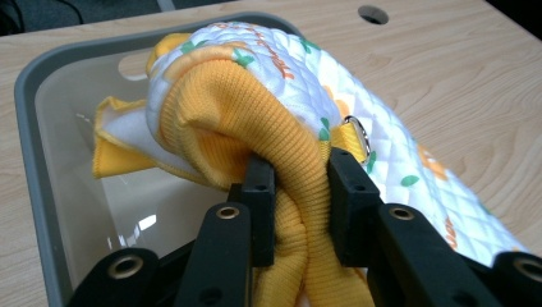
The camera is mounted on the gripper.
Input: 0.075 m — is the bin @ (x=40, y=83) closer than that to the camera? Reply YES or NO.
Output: NO
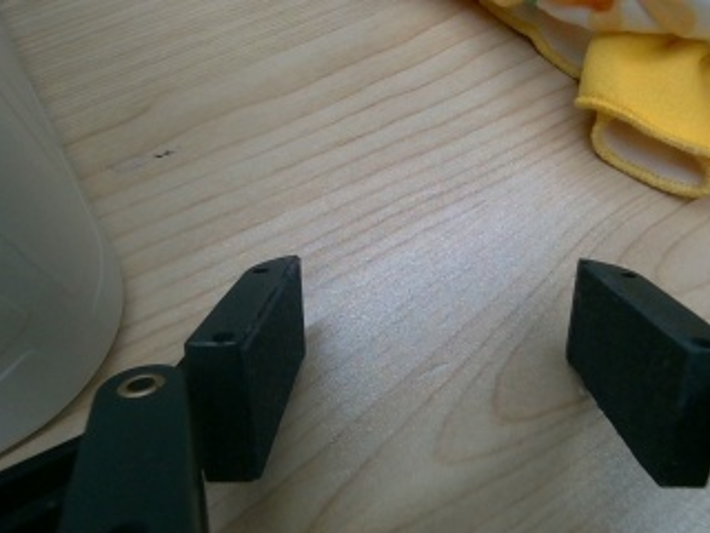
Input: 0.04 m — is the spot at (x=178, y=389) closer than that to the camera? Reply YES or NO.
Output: NO
